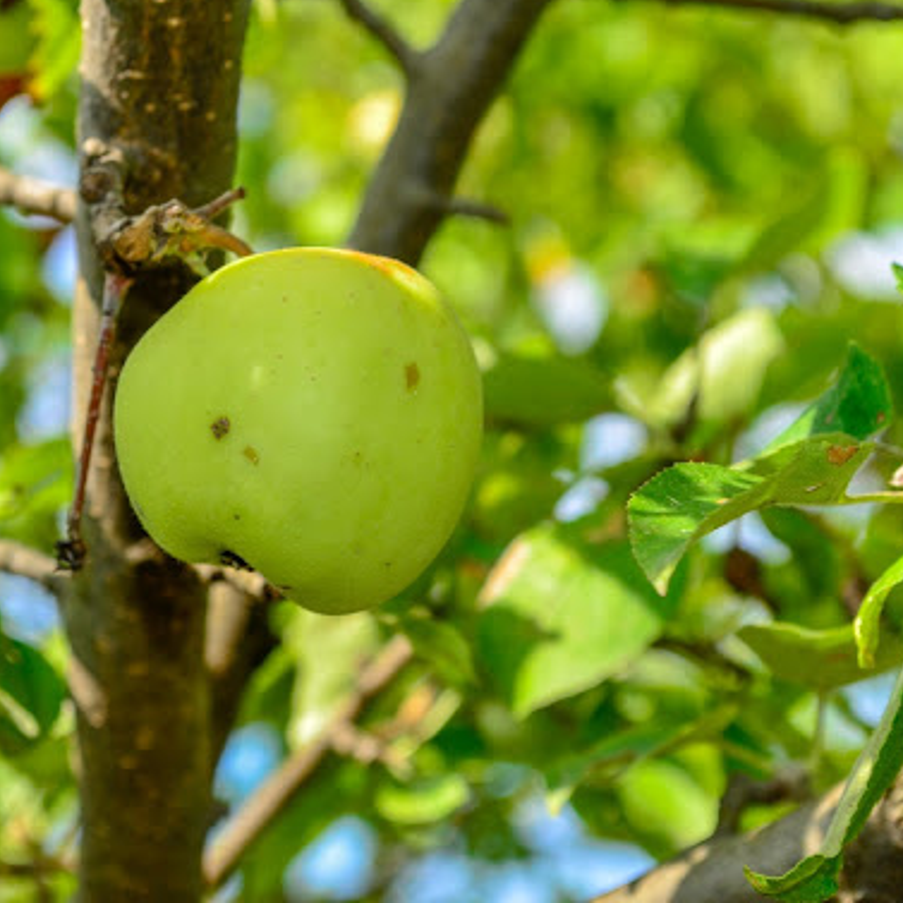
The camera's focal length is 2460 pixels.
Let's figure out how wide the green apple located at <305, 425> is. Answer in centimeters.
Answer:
6.7cm or so.
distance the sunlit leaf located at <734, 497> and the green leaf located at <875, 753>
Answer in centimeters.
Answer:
Roughly 5.1cm in a straight line.
